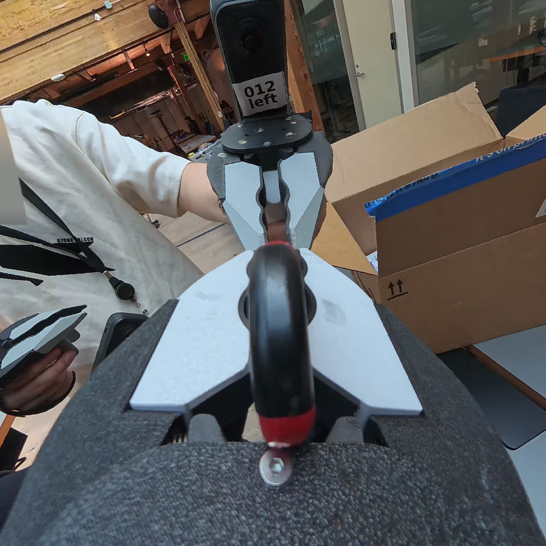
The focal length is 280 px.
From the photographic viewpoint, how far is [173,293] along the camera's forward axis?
650 mm

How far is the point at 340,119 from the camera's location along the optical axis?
4.637m

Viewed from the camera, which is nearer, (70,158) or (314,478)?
(314,478)

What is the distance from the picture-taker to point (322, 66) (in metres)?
4.386

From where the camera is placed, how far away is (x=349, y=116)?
439.2 cm

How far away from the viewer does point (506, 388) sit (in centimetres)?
51.0

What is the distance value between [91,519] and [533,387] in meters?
0.692

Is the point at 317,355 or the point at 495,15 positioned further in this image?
the point at 495,15

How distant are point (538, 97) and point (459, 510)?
50.43 inches

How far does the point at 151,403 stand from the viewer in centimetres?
6.4

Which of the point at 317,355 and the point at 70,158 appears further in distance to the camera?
the point at 70,158

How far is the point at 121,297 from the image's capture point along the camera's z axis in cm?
56.7

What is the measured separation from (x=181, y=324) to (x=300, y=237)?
3.87 inches

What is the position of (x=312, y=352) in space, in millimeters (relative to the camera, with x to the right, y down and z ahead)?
(11, 22, 75)

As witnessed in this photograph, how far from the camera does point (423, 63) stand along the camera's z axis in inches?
115.18

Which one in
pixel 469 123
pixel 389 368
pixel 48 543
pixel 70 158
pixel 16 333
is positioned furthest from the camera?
pixel 469 123

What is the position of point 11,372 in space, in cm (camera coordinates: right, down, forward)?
(-27.7, 10.5, 30.0)

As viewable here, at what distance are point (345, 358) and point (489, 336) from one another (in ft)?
2.214

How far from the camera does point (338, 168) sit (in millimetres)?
789

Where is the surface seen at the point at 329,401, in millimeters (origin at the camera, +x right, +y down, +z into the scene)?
(14, 32, 70)

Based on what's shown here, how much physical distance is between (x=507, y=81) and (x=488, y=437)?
11.564 feet

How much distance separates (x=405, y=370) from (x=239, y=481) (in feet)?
0.157

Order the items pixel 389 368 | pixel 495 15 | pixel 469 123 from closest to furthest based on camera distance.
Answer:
pixel 389 368, pixel 469 123, pixel 495 15
